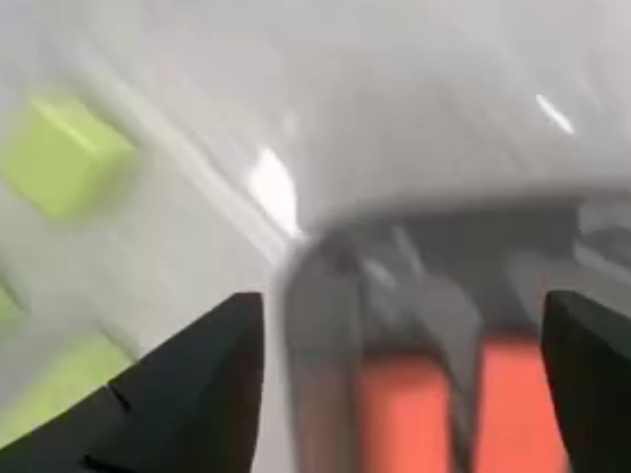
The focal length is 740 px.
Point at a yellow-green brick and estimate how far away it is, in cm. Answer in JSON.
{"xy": [68, 156], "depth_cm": 23.5}
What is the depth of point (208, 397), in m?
0.07
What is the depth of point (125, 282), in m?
0.27
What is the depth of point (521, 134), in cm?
24.9
